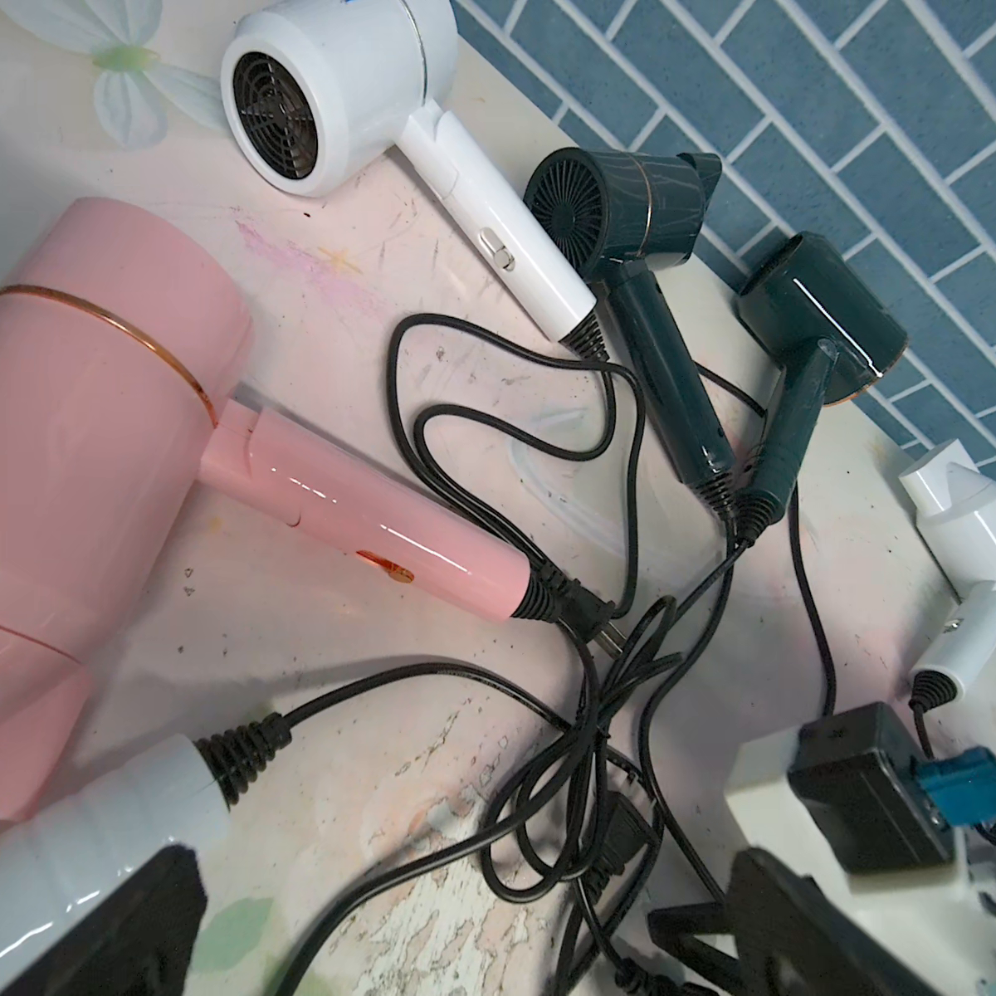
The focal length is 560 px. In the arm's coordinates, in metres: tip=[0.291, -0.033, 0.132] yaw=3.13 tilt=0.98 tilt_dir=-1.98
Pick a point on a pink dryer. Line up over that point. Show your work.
Pink dryer: pixel (51, 484)
Where the gripper would land: (292, 821)
Offset right in the image ≈ -0.083 m
Offset up in the image ≈ 0.077 m
Image right, in the arm's axes = (cos(yaw), sin(yaw)) = (cos(3.13), sin(3.13)) = (-1.000, 0.012)
Image up, in the arm's axes = (-sin(yaw), cos(yaw)) = (-0.012, -1.000)
Move = offset right × image right + offset up × image up = -0.083 × (-1.000, 0.012) + 0.077 × (-0.012, -1.000) = (0.082, -0.078) m
Goal = tip + move = (0.291, -0.033) + (0.082, -0.078) = (0.373, -0.111) m
Length of the move = √(0.082² + (-0.078)²) = 0.113 m
Already lined up (within 0.02 m)? 0.113 ≥ 0.02, so no
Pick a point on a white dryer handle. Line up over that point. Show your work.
White dryer handle: pixel (33, 864)
Where the gripper would land: (292, 821)
Offset right in the image ≈ -0.069 m
Offset up in the image ≈ -0.006 m
Image right, in the arm's axes = (cos(yaw), sin(yaw)) = (cos(3.13), sin(3.13)) = (-1.000, 0.012)
Image up, in the arm's axes = (-sin(yaw), cos(yaw)) = (-0.012, -1.000)
Move = offset right × image right + offset up × image up = -0.069 × (-1.000, 0.012) + (-0.006) × (-0.012, -1.000) = (0.069, 0.005) m
Goal = tip + move = (0.291, -0.033) + (0.069, 0.005) = (0.360, -0.028) m
Length of the move = √(0.069² + 0.005²) = 0.069 m
Already lined up (within 0.02 m)? 0.069 ≥ 0.02, so no
